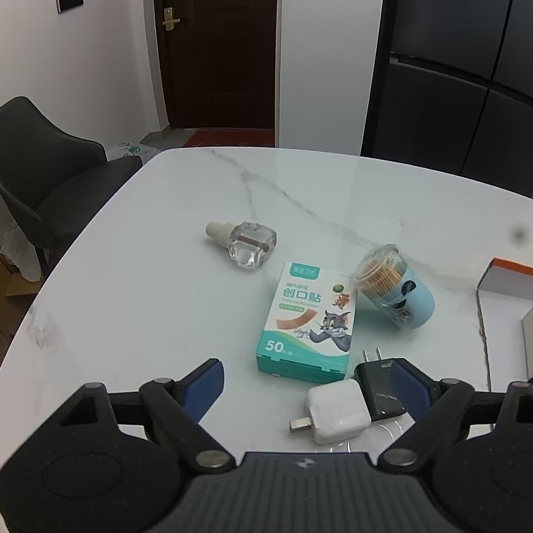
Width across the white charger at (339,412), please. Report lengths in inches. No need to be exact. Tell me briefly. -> 2 inches, roughly.
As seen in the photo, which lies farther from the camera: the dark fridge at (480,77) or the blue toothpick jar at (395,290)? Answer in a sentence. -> The dark fridge lies farther out.
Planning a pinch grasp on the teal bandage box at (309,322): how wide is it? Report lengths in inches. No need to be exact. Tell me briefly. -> Best guess: 3 inches.
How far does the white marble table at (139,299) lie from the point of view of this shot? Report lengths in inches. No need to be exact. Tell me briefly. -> 11 inches or so.
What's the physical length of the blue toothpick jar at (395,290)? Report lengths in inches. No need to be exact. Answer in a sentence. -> It measures roughly 3 inches.
